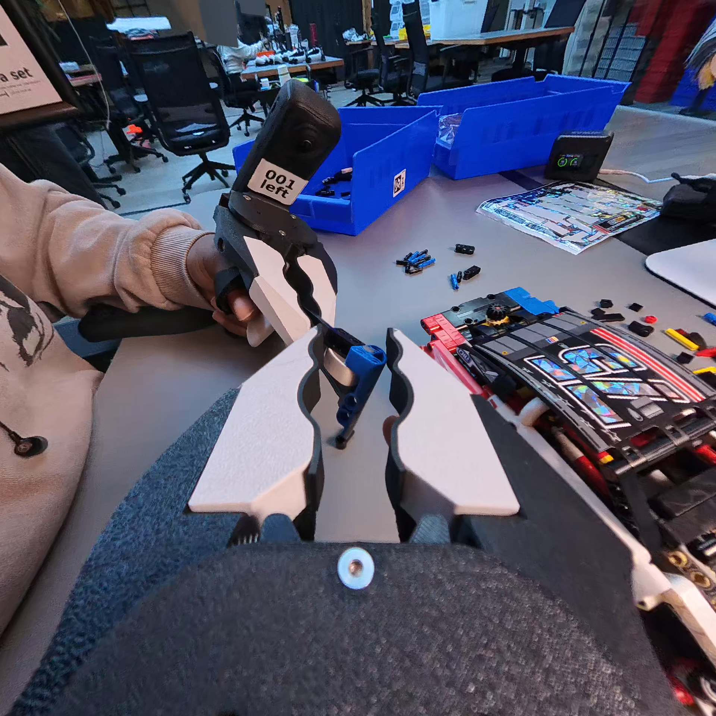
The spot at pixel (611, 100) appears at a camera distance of 0.494 m.
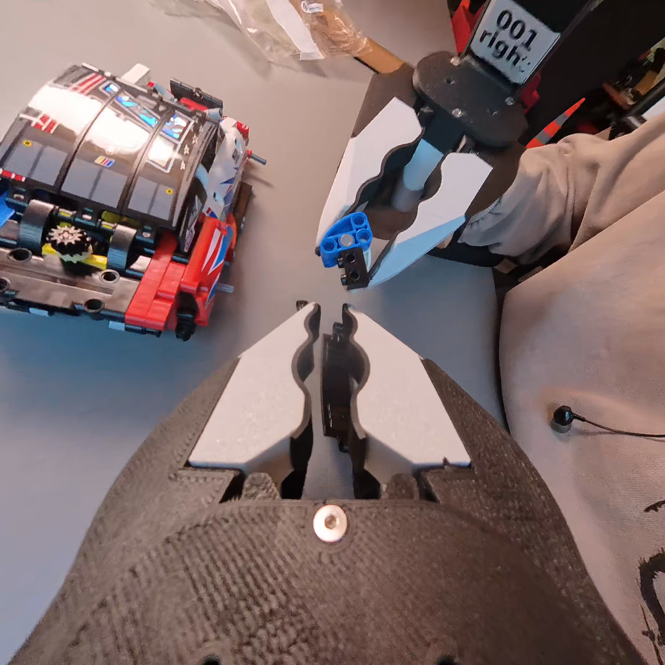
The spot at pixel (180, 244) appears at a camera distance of 0.143 m.
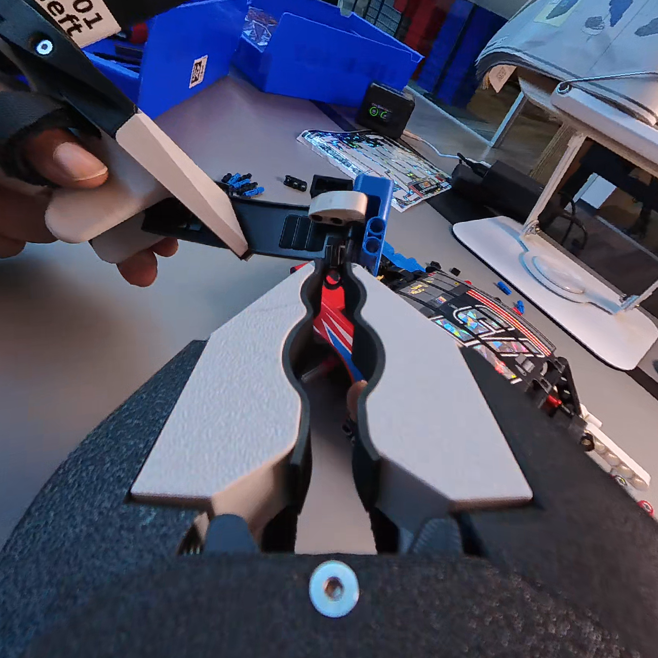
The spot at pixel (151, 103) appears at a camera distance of 0.370 m.
